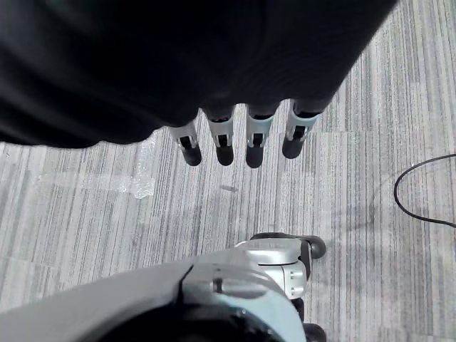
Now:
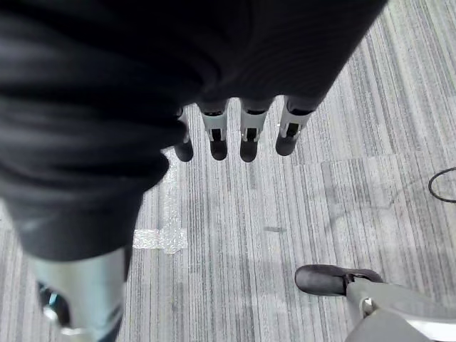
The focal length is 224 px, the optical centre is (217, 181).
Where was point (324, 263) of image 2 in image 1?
[263, 222]
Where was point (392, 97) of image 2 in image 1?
[358, 78]
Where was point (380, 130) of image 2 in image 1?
[338, 108]
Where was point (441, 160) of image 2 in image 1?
[389, 142]
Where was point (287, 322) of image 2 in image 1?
hidden
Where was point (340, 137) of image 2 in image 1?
hidden
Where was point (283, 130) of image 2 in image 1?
on the gripper
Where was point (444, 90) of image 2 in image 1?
[408, 76]
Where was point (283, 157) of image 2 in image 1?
[245, 124]
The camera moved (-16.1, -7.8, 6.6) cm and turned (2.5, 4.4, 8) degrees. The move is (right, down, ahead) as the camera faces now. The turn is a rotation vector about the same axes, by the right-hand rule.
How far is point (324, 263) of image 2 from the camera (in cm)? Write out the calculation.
Match in image 1: (263, 222)
Lens distortion: small
Corrected for the turn = (263, 222) rotated by (-2.5, -4.4, -8) degrees = (252, 226)
Disparity in x = 252 - 324 = -72 px
Pixels from centre = 252 - 217 = 35 px
Depth = (focal length * move right - pixels from centre * move ahead) / disparity = (224 * (-16.1) - 35 * 6.6) / (-72) = (-3606.4 - 231) / (-72) = -3837.4 / (-72) = 53.3 cm
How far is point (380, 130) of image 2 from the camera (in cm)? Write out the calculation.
Match in image 1: (338, 108)
Lens distortion: small
Corrected for the turn = (338, 108) rotated by (-2.5, -4.4, -8) degrees = (305, 107)
Disparity in x = 305 - 380 = -75 px
Pixels from centre = 305 - 217 = 88 px
Depth = (focal length * move right - pixels from centre * move ahead) / disparity = (224 * (-16.1) - 88 * 6.6) / (-75) = (-3606.4 - 580.8) / (-75) = -4187.2 / (-75) = 55.8 cm
